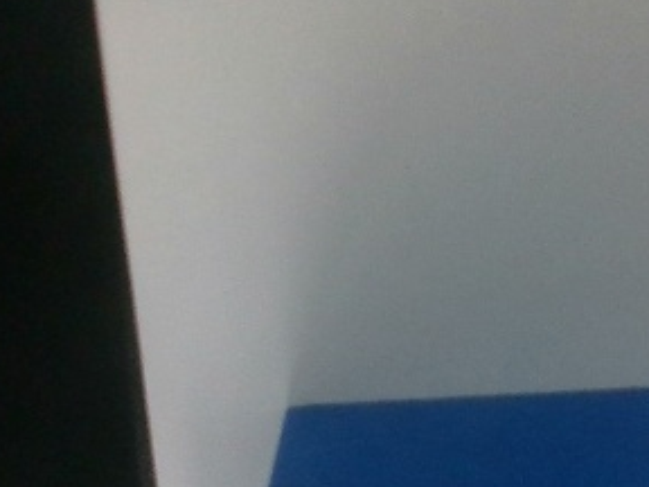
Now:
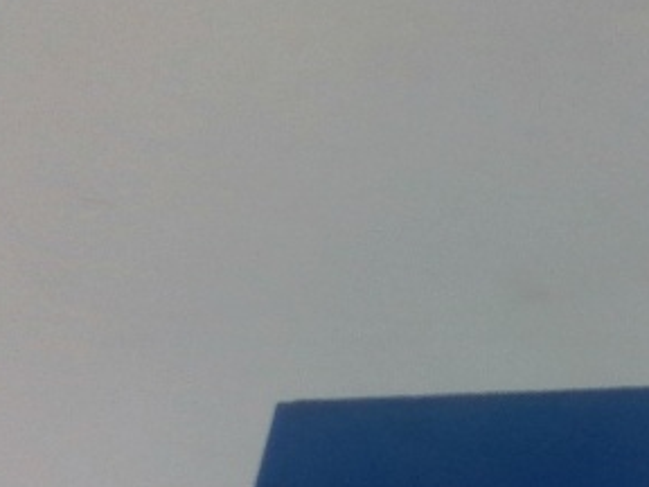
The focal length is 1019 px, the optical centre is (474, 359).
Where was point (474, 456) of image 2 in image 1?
moved
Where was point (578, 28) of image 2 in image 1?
out of view
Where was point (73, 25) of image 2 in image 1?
out of view
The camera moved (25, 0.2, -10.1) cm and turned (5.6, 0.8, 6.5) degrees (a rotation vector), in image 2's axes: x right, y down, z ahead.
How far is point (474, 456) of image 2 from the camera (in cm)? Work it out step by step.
In image 1: it moved, so can't triangulate
Estimated depth ≈ 12.5 cm
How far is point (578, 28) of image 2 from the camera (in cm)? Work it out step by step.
In image 1: out of view, so can't triangulate
Estimated depth ≈ 24.2 cm
